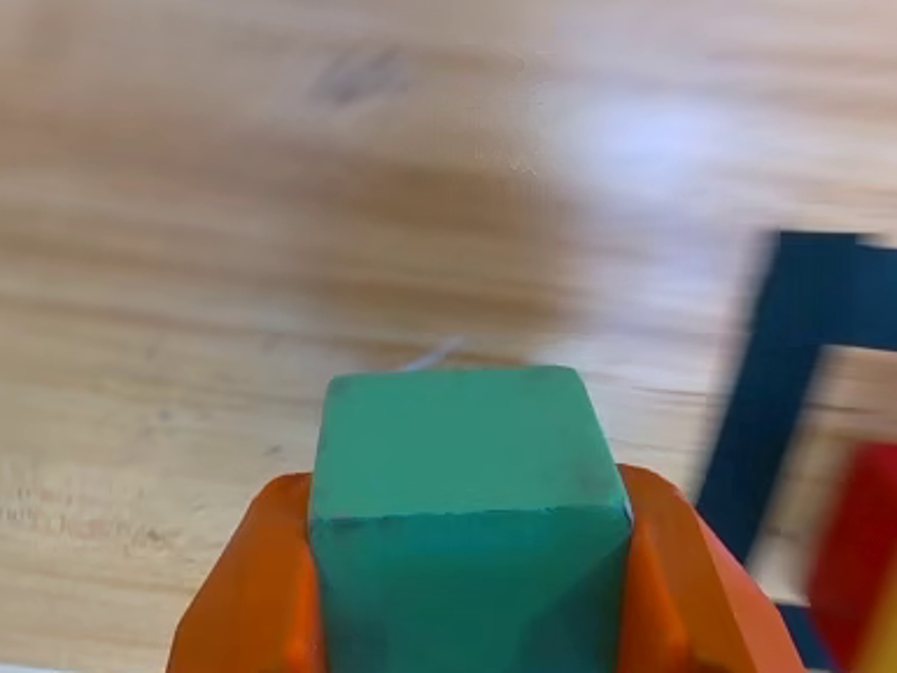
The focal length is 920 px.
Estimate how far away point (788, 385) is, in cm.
18.3
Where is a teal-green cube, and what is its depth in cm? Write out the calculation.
Location: (467, 497)
Opposite edges: (316, 557), (625, 547)
Size in the image = √((625 − 316)² + (557 − 547)²) = 309 px
Physical size ≈ 4.0 cm
Distance from the camera = focal length × physical size ÷ size in the image = 920 × 4.0 ÷ 309 = 11.9 cm
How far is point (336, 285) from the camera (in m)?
0.18
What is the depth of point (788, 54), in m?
0.15
